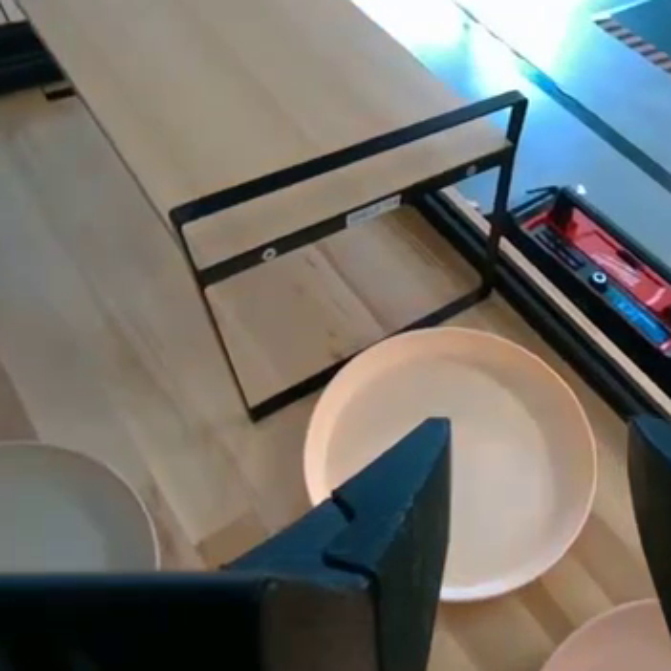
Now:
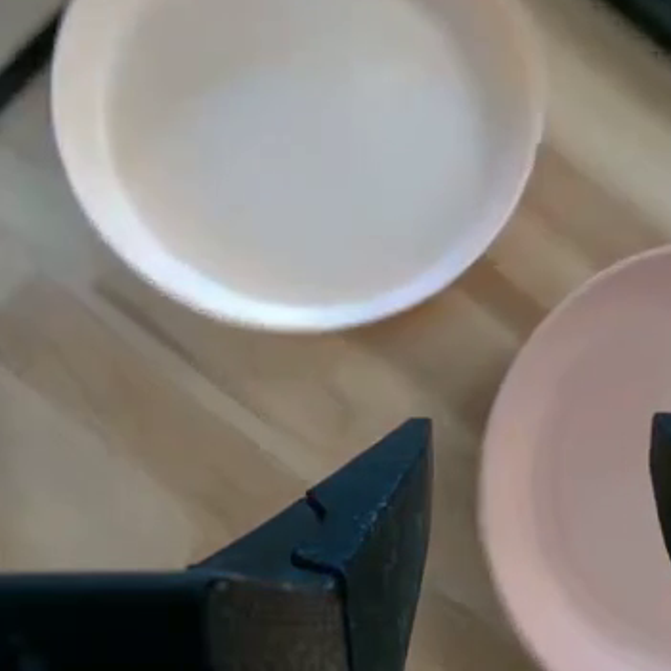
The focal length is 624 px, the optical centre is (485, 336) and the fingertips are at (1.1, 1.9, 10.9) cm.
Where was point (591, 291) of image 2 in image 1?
[610, 617]
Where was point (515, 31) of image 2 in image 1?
[586, 438]
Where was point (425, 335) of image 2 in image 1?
[486, 624]
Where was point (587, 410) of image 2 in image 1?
out of view
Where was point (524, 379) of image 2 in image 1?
out of view
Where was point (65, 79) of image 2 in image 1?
[322, 408]
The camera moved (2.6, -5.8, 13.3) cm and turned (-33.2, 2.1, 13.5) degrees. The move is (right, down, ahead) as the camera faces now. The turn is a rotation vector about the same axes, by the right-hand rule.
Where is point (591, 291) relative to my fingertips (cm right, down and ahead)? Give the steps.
In image 1: (610, 617)
Lens distortion: small
With the camera's turn undone = (610, 617) rotated by (33.2, -2.1, -13.5) degrees = (595, 209)
Shift in y = 209 - 291 = -82 px
Pixels from centre = 209 - 336 = -127 px
Depth = (focal length · move down - pixels from centre · move ahead) / shift = (624 · (-5.8) - (-127) · 13.3) / (-82) = (-3619.2 - (-1689.1)) / (-82) = -1930.1 / (-82) = 23.5 cm
Right of the camera = (x - centre x) · depth / focal length = (591 - 485) · 23.5 / 624 = 4.0 cm
Down from the camera = (y - centre y) · depth / focal length = (291 - 336) · 23.5 / 624 = -1.7 cm
From the fingertips = (right, down, depth) - fingertips = (4.0, -1.7, 23.5) - (1.1, 1.9, 10.9) = (2.9, -3.6, 12.6) cm
Between the fingers? no
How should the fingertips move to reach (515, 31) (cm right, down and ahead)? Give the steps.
In image 1: (586, 438)
Lens distortion: small, but the shift is too small to rely on once the turn is undone
Depth ≈ 25.2 cm
Right of the camera = (x - centre x) · depth / focal length = (515 - 485) · 25.2 / 624 = 1.2 cm
Down from the camera = (y - centre y) · depth / focal length = (31 - 336) · 25.2 / 624 = -12.3 cm
From the fingertips = (right, down, depth) - fingertips = (1.2, -12.3, 25.2) - (1.1, 1.9, 10.9) = (0.1, -14.2, 14.3) cm
Between the fingers? no
